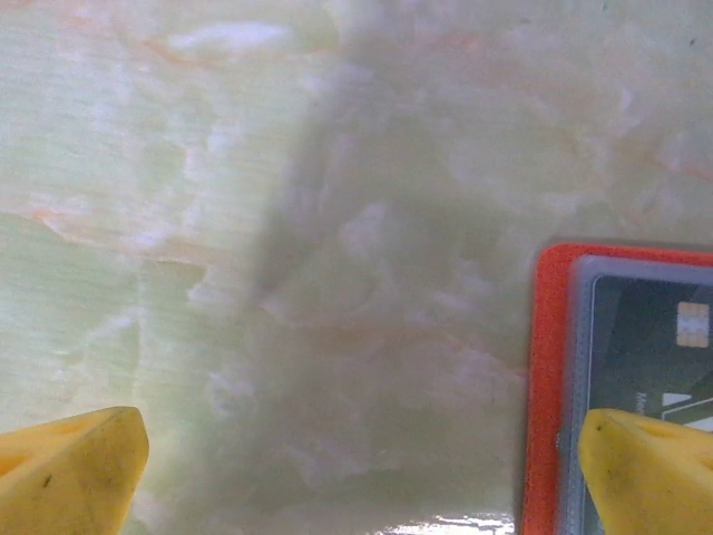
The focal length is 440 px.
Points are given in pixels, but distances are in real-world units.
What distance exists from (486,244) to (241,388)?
73 mm

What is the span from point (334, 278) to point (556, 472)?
7.6 cm

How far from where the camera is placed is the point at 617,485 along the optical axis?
8.1cm

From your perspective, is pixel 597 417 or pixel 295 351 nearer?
pixel 597 417

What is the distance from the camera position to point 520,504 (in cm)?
11.3

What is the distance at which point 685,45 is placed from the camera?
128 millimetres

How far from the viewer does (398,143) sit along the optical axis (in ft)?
0.383

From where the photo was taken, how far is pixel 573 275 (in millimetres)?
115

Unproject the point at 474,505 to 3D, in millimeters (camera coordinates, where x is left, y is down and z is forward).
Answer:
(-30, 61, 112)

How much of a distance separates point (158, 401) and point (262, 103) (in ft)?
0.262

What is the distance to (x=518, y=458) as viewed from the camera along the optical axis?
11.4cm

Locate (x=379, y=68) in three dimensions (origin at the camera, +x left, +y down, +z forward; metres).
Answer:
(-0.006, -0.054, 0.118)

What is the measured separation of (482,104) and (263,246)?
71mm

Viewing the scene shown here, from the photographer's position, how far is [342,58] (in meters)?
0.117

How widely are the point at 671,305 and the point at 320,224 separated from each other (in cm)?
9.1

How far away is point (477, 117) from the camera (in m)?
0.120

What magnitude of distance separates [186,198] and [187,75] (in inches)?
1.28

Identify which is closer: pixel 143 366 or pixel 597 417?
pixel 597 417

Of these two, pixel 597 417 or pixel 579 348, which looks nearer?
pixel 597 417

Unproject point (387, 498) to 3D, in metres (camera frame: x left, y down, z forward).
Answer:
(-0.008, 0.058, 0.110)

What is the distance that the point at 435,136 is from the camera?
118 mm
